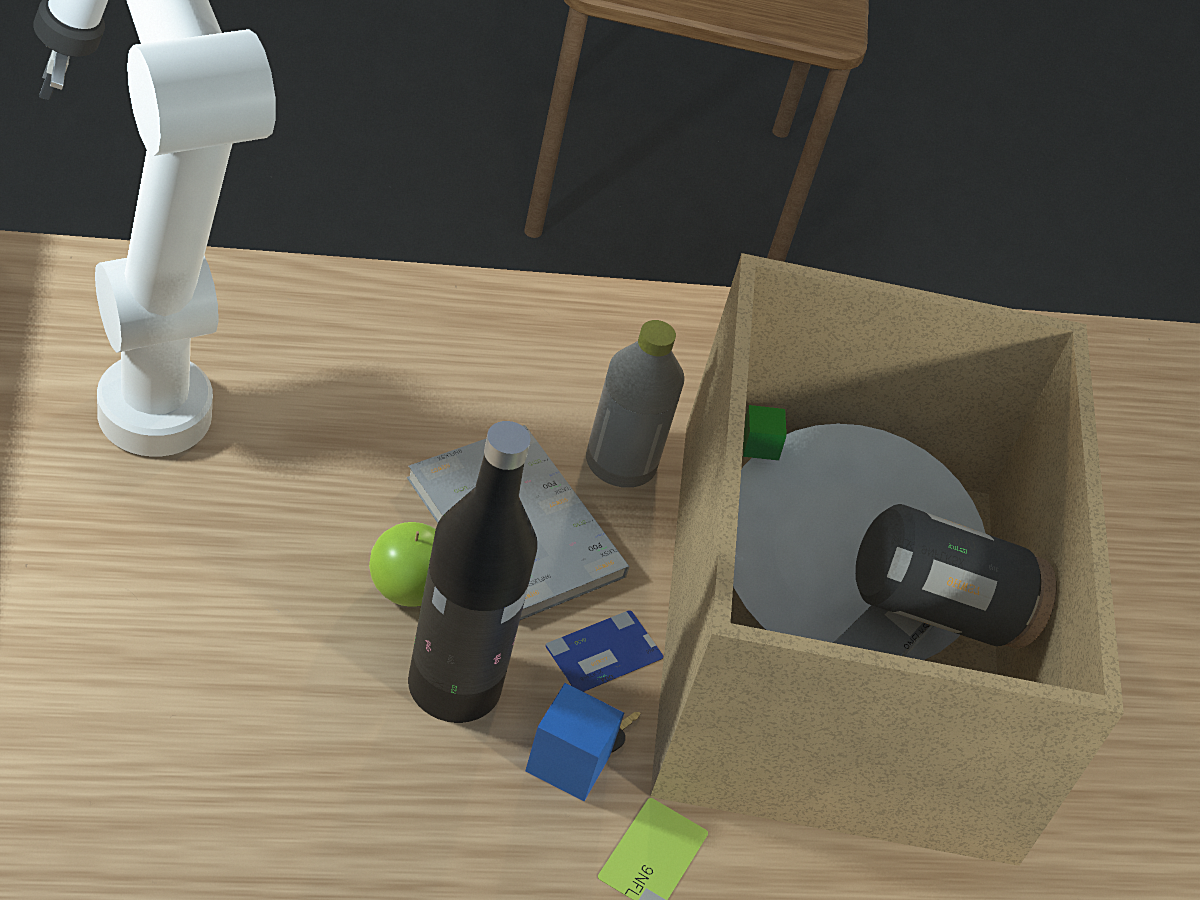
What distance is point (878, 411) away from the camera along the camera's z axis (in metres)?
1.737

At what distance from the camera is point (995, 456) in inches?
69.48

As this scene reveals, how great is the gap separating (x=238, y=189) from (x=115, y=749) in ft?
5.473

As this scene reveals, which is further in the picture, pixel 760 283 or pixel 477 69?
pixel 477 69

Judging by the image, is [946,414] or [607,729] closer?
[607,729]

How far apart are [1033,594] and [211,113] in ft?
2.382

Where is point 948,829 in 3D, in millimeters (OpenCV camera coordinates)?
(272, 296, 1518)

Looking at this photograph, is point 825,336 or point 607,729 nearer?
point 607,729

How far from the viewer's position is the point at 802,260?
10.271 feet

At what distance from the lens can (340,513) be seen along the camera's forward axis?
1656 millimetres

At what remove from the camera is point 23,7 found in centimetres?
319.5

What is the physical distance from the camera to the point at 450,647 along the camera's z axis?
4.814ft

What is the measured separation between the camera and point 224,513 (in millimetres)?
1634

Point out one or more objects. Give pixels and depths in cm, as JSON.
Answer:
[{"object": "card", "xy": [653, 853], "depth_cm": 149.3}, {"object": "bottle", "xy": [475, 588], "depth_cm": 140.9}]

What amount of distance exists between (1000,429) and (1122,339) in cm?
31.6

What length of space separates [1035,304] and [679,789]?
1.839m

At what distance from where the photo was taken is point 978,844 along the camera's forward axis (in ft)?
5.018

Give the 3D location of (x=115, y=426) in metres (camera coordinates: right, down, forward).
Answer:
(-0.407, -0.020, 1.638)
